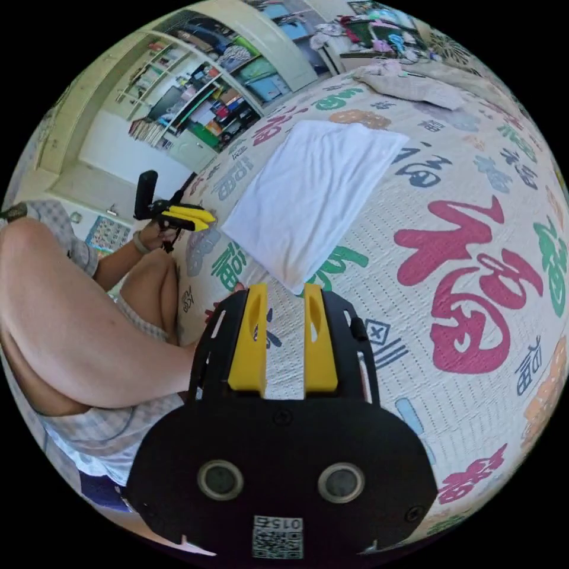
Assess if the surface at [239, 216] is at a larger distance from the camera than the surface at [292, 337].
Answer:
Yep.
In the actual world, the surface at [239, 216] is how far from the surface at [374, 163]? In cm, please.
Answer:
25.6
Is the surface at [363, 299] set back farther from the camera than the surface at [157, 331]?
Answer:
Nope.
